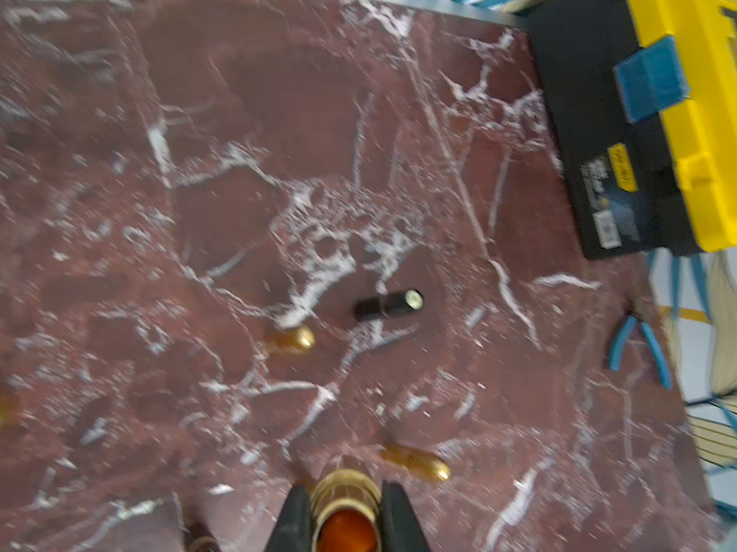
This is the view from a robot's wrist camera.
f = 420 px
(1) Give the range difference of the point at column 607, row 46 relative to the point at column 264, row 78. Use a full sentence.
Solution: Along the optical axis, the point at column 607, row 46 is offset behind the point at column 264, row 78 by 0.123 metres.
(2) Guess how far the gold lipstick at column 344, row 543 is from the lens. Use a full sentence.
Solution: From the lens, the gold lipstick at column 344, row 543 is about 0.084 metres away.
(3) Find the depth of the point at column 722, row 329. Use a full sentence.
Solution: In camera coordinates, the point at column 722, row 329 has a depth of 0.635 metres.
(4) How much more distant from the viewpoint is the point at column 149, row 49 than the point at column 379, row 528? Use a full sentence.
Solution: Relative to the camera, the point at column 149, row 49 is deeper than the point at column 379, row 528 by 0.236 metres.
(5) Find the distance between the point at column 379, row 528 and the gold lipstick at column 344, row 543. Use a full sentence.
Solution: The vector from the point at column 379, row 528 to the gold lipstick at column 344, row 543 has a length of 0.007 metres.
